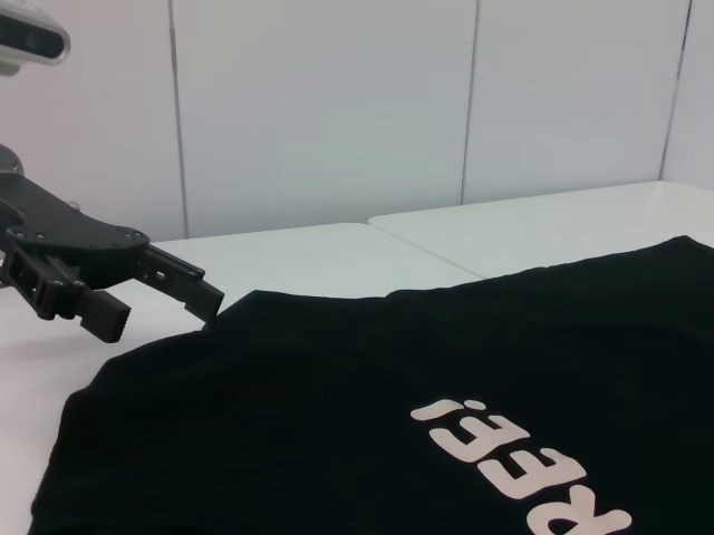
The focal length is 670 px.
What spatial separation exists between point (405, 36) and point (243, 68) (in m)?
0.217

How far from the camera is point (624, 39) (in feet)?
3.342

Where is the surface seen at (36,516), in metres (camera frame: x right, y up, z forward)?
(-0.158, -0.120, 0.329)

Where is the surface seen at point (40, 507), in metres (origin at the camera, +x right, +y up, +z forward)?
(-0.159, -0.117, 0.335)

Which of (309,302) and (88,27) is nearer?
(309,302)

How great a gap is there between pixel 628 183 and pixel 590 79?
0.199 meters

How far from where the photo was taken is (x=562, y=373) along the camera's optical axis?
47.6 cm

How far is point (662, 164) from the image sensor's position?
1.133 metres

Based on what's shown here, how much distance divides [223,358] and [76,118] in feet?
1.405

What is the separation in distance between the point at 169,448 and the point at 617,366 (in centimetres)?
31.5

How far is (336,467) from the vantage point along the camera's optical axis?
364 millimetres

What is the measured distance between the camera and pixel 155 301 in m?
0.598

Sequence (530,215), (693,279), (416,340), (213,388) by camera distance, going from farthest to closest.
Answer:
(530,215) → (693,279) → (416,340) → (213,388)

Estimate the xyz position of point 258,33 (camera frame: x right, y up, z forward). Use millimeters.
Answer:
(-125, 279, 805)

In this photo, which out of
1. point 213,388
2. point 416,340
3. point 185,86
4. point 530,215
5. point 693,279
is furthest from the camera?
point 530,215

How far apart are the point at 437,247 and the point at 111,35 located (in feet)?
1.406

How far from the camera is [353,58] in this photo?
86.0cm

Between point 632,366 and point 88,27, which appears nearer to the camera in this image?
point 632,366

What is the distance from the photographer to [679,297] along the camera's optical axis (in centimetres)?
63.1

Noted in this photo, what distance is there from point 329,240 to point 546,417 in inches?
16.53

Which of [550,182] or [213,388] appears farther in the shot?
[550,182]

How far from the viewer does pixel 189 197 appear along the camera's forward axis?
83.4 centimetres

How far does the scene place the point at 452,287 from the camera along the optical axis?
2.126 feet
